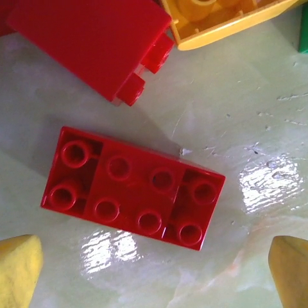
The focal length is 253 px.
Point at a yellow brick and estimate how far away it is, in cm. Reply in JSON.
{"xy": [223, 19], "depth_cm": 8.7}
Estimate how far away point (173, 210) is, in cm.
10.0
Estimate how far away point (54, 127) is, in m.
0.108
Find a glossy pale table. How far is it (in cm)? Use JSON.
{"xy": [280, 115], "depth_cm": 11.3}
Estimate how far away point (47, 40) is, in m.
0.074
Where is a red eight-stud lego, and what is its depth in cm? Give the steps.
Pixel: (133, 187)
Endpoints: (52, 166), (213, 210)
Size in pixels = √((213 - 52)² + (210 - 166)²) = 167 px
Real size ≈ 6.3 cm
Depth = focal length · real size / size in pixels = 253 · 6.3 / 167 = 9.5 cm
